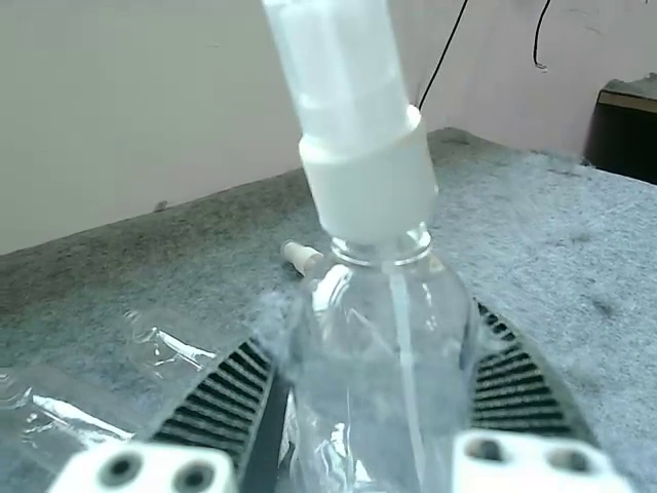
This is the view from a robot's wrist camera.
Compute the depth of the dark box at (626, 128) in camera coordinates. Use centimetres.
107.3 centimetres from the camera.

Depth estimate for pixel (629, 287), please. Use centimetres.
I'd estimate 36.5 centimetres.

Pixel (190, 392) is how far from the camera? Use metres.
Roughly 0.095 metres from the viewpoint.

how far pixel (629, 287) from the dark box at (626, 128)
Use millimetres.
My estimate is 894 millimetres.

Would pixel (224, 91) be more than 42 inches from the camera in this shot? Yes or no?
no

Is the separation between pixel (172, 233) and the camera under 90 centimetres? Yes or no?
yes

